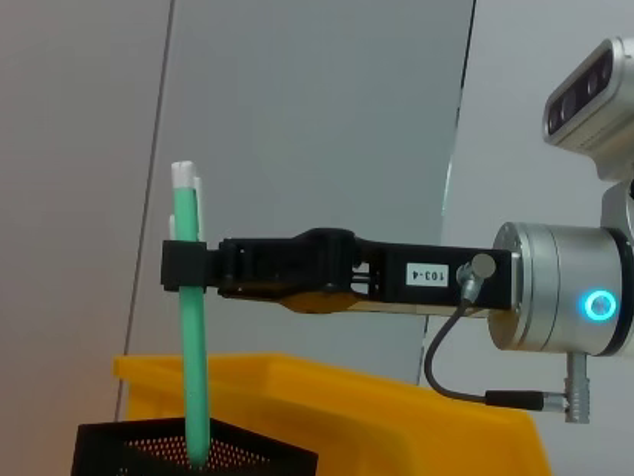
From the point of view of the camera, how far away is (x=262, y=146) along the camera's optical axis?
0.684 m

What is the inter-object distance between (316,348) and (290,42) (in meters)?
0.248

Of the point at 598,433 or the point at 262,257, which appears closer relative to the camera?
the point at 262,257

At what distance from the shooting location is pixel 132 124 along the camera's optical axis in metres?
0.579

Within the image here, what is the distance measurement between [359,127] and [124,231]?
27.3 cm

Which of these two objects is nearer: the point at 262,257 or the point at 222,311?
the point at 262,257

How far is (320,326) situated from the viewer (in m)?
0.773

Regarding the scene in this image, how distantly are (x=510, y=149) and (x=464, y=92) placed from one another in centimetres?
7.5

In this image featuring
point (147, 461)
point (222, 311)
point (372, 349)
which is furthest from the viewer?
point (372, 349)

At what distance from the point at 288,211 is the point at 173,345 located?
0.489ft

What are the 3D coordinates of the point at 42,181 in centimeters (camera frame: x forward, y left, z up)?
(52.8, 15.3, 3.1)

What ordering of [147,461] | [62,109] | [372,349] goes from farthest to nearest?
[372,349] > [62,109] > [147,461]

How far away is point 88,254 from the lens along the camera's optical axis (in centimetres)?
56.0

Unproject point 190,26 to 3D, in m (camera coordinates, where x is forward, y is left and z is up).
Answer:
(0.612, 0.081, 0.136)

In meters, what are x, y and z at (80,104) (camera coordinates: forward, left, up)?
(0.545, 0.135, 0.076)

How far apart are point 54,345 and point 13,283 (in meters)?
0.048

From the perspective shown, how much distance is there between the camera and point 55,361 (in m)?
0.549

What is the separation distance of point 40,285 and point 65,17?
15.0 centimetres

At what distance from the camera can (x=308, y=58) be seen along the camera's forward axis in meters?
0.719

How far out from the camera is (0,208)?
1.669ft

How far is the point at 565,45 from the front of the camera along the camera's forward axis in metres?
0.904

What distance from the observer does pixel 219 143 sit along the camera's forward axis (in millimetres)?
646

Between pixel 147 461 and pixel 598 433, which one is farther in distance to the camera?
pixel 598 433
